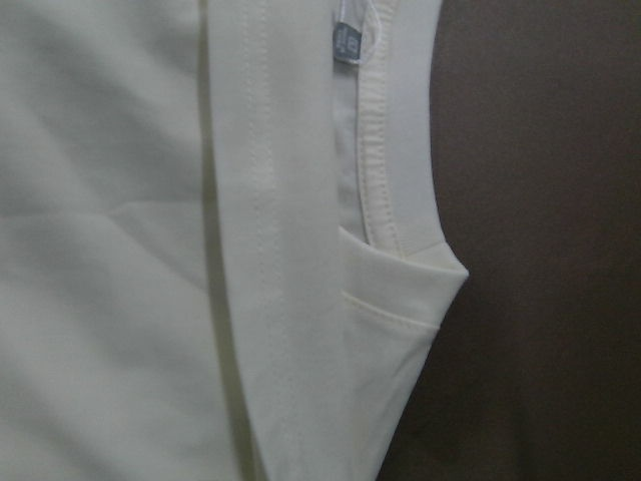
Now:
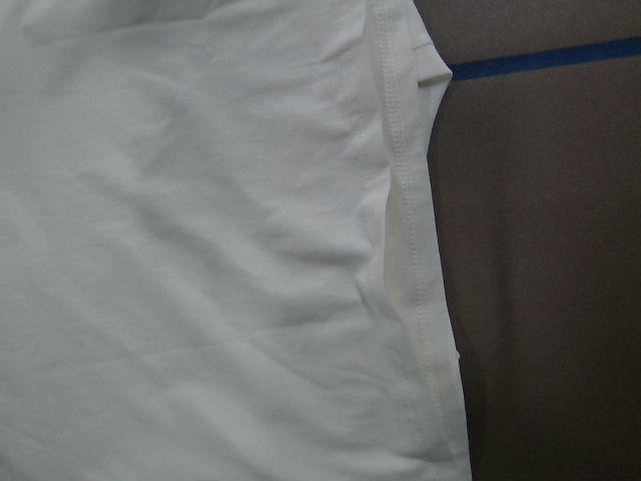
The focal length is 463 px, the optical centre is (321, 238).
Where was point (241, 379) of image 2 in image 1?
[84, 281]
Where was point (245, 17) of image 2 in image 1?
out of view
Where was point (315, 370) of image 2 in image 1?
[226, 276]
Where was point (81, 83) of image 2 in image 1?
out of view
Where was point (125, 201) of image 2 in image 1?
out of view
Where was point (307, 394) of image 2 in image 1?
[205, 317]
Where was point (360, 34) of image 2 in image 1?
out of view
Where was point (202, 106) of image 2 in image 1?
out of view
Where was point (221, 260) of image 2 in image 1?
[87, 67]
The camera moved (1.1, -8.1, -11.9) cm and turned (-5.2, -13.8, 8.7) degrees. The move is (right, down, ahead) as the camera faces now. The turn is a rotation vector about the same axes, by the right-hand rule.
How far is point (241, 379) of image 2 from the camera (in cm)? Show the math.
In image 1: (84, 281)
Lens distortion: small
Corrected for the turn = (84, 281) rotated by (5.2, 13.8, -8.7) degrees = (217, 261)
Parallax in y = 261 − 379 = -118 px
Pixels from centre = 261 − 238 = 23 px
Depth = (focal length × move down − pixels from centre × move ahead) ÷ parallax = (463 × (-8.1) − 23 × (-11.9)) ÷ (-118) = (-3750.3 − (-273.7)) ÷ (-118) = -3476.6 ÷ (-118) = 29.5 cm
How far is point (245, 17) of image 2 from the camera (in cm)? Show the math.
In image 1: out of view, so can't triangulate
Estimated depth ≈ 29.4 cm
